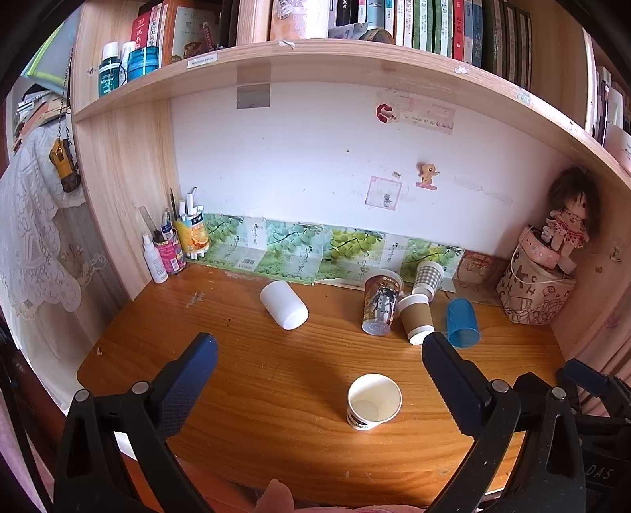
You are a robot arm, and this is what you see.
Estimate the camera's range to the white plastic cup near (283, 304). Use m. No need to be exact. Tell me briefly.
Depth: 0.44 meters.
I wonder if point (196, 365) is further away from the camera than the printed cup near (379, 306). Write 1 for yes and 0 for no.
0
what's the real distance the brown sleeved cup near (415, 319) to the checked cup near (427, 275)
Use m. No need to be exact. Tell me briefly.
Just about 0.14 meters.
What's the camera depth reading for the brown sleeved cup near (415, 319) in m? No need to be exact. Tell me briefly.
Depth: 0.42 meters.
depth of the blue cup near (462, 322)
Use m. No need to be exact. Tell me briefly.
Maybe 0.40 meters.
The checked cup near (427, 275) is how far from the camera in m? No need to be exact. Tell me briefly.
Around 0.52 meters.
